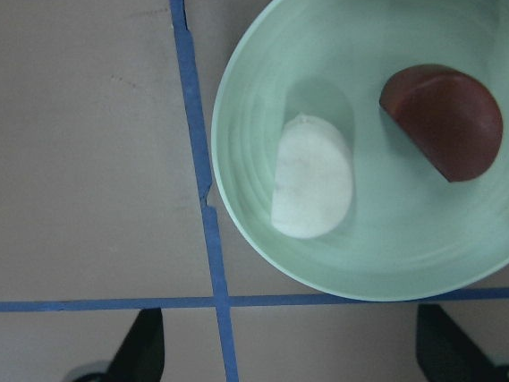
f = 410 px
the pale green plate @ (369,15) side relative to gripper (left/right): Right.
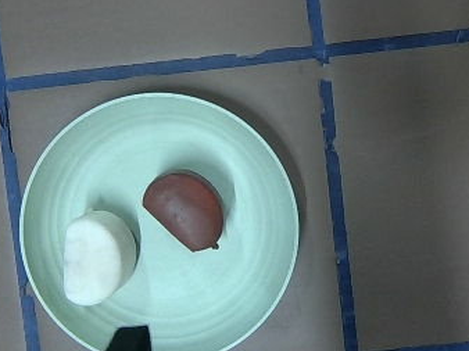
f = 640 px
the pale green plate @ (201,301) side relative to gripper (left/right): Left.
